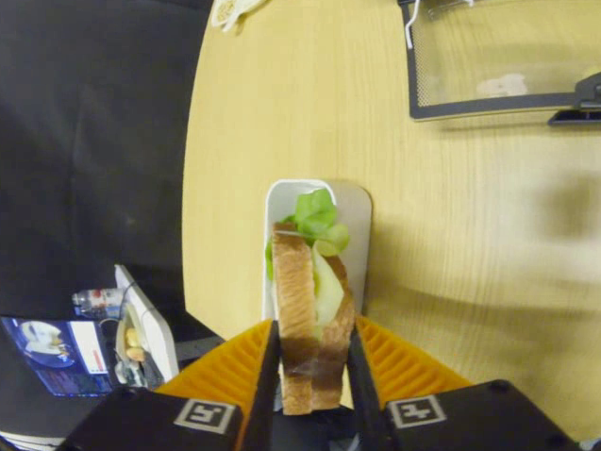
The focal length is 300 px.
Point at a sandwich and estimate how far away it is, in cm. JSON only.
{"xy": [308, 318], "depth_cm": 11.5}
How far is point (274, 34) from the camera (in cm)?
31.9
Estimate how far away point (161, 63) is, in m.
0.776
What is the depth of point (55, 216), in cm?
70.5
